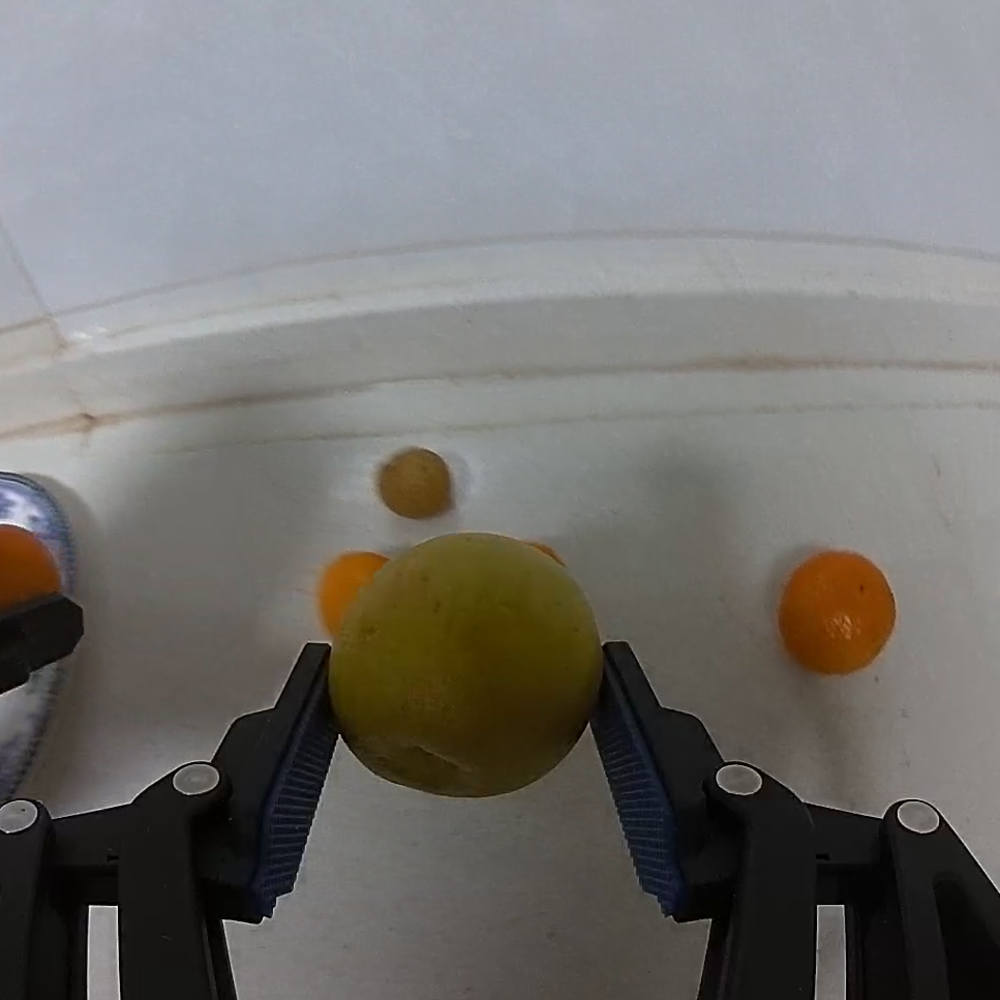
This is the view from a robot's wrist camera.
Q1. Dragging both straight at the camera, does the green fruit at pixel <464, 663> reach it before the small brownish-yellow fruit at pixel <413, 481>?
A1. yes

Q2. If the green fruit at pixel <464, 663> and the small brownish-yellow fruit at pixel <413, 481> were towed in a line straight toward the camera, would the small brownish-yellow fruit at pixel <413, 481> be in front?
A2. no

